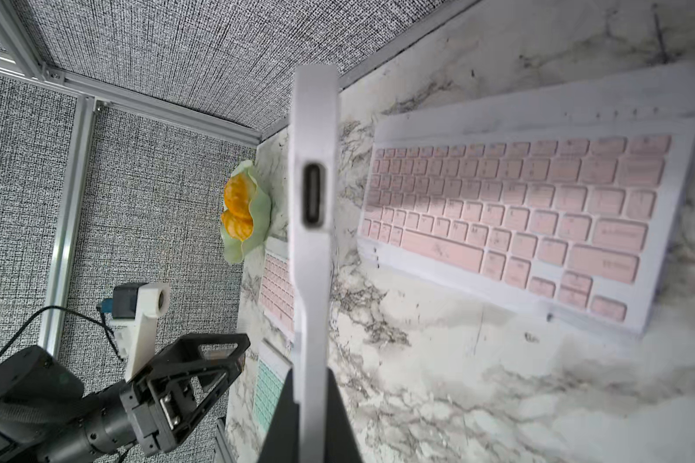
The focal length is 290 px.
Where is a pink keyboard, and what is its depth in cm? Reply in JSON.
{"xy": [490, 208], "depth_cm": 24.8}
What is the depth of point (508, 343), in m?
0.227
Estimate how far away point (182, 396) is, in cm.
27.3
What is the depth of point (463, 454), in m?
0.247
